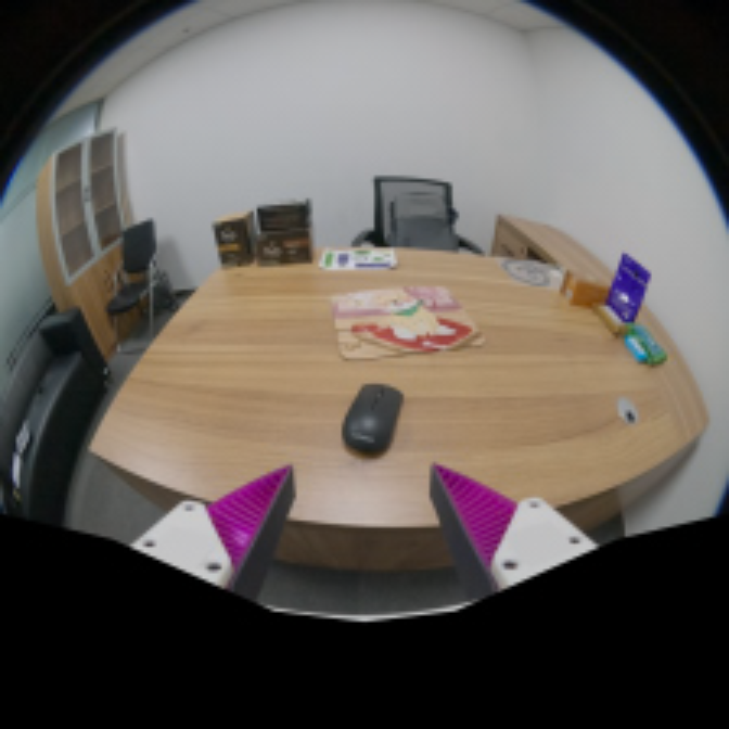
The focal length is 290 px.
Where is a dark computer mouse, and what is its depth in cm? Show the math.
Position in the image: (369, 421)
Edges: (350, 412), (394, 424)
Span in the image = √((394 - 350)² + (424 - 412)²) = 46 px
Real span ≈ 5.4 cm
Depth = focal length × real span / span in the image = 290 × 5.4 / 46 = 34.0 cm
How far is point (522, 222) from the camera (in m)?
1.252
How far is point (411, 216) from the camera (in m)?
1.263
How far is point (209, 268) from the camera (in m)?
1.964
